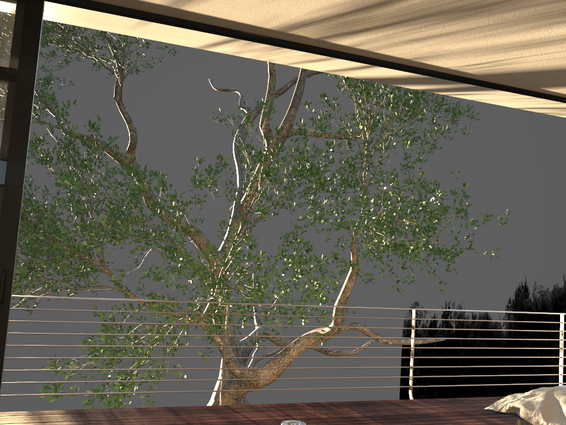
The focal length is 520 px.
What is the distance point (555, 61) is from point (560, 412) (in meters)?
1.90

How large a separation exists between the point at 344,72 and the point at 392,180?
3.30 m

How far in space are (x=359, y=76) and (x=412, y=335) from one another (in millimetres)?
2263

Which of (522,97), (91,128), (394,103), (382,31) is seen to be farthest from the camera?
(91,128)

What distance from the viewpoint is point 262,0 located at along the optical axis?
2560 mm

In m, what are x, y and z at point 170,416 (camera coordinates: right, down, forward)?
(-0.78, 1.41, 3.69)

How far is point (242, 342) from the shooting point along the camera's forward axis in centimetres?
1252

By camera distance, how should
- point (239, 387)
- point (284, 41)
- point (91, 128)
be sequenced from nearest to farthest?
point (284, 41) < point (91, 128) < point (239, 387)

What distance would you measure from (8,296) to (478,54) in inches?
114

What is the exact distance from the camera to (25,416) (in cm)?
353

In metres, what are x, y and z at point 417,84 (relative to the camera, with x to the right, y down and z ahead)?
(1.07, -1.02, 4.11)

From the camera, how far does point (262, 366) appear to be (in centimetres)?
1109

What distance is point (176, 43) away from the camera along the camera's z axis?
3.81 m

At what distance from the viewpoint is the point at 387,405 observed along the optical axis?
13.9 feet

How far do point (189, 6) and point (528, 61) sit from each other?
6.43 ft

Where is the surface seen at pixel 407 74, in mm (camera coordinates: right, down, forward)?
(909, -1007, 3767)

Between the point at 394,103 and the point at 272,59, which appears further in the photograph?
the point at 394,103

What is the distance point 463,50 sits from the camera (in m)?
2.95

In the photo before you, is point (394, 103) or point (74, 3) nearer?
point (74, 3)

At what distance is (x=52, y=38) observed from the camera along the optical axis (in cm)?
943

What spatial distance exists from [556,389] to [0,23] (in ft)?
11.2

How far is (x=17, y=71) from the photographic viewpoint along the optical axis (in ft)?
9.29

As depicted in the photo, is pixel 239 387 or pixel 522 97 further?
pixel 239 387
